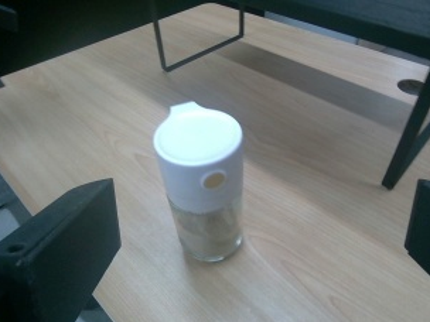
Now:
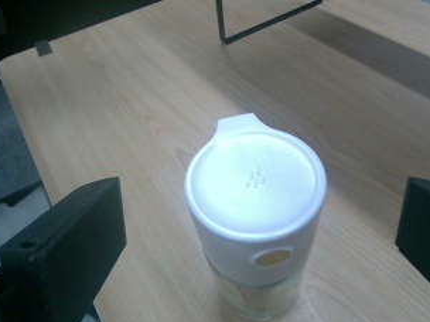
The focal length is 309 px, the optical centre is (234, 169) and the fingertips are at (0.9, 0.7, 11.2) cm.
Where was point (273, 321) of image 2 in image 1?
[225, 261]
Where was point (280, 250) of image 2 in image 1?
[218, 173]
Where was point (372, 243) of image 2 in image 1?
[294, 202]
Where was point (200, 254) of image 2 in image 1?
[164, 227]
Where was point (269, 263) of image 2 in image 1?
[213, 185]
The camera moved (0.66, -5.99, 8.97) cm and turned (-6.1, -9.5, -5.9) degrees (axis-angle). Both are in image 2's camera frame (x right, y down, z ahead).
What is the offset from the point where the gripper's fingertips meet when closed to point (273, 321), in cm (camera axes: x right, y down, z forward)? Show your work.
Same point in image 1: (225, 261)
Lens distortion: small
Corrected for the turn = (225, 261) rotated by (6.1, 9.5, 5.9) degrees = (268, 228)
Parallax in y = 228 - 321 = -93 px
Pixels from centre = 228 - 169 = 59 px
Depth = (focal length × move down - pixels from centre × move ahead) / parallax = (309 × (-5.99) - 59 × 8.97) / (-93) = (-1850.91 - 529.23) / (-93) = -2380.14 / (-93) = 25.6 cm
Right of the camera = (x - centre x) × depth / focal length = (273 - 234) × 25.6 / 309 = 3.2 cm
Down from the camera = (y - centre y) × depth / focal length = (321 - 169) × 25.6 / 309 = 12.6 cm
From the fingertips = (right, down, depth) - fingertips = (3.2, 12.6, 25.6) - (0.9, 0.7, 11.2) = (2.3, 11.9, 14.4) cm
Would the fingertips close on that exact spot? no
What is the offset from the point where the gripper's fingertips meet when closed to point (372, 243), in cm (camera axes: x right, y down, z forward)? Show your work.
Same point in image 1: (294, 202)
Lens distortion: small
Corrected for the turn = (294, 202) rotated by (6.1, 9.5, 5.9) degrees = (347, 179)
Parallax in y = 179 - 243 = -64 px
Pixels from centre = 179 - 169 = 10 px
Depth = (focal length × move down - pixels from centre × move ahead) / parallax = (309 × (-5.99) - 10 × 8.97) / (-64) = (-1850.91 - 89.7) / (-64) = -1940.61 / (-64) = 30.3 cm
Right of the camera ≈ 13.7 cm
Down from the camera ≈ 7.4 cm
From the fingertips = (right, down, depth) - fingertips = (13.7, 7.4, 30.3) - (0.9, 0.7, 11.2) = (12.8, 6.7, 19.1) cm
Would the fingertips close on that exact spot? no
